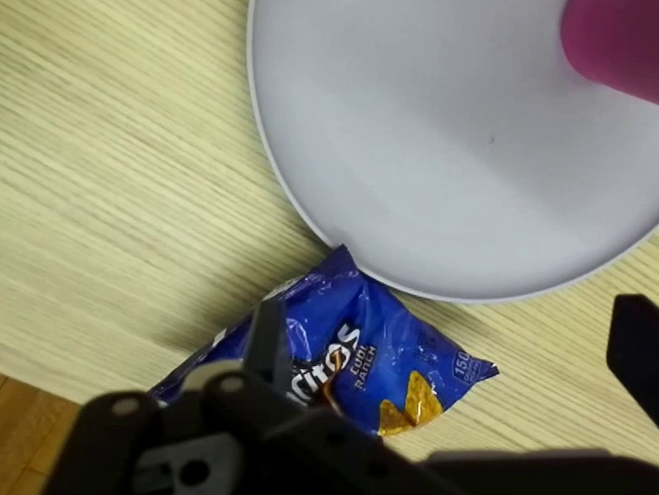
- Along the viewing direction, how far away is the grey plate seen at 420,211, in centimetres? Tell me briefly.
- It's roughly 32.9 cm from the lens.
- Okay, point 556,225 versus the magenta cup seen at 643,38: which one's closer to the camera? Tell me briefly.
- The magenta cup seen at 643,38 is closer to the camera.
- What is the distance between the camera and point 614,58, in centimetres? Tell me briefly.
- Close to 26.7 cm.
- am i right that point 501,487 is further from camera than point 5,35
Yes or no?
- no
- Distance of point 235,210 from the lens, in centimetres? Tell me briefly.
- I'd say 31.6 cm.
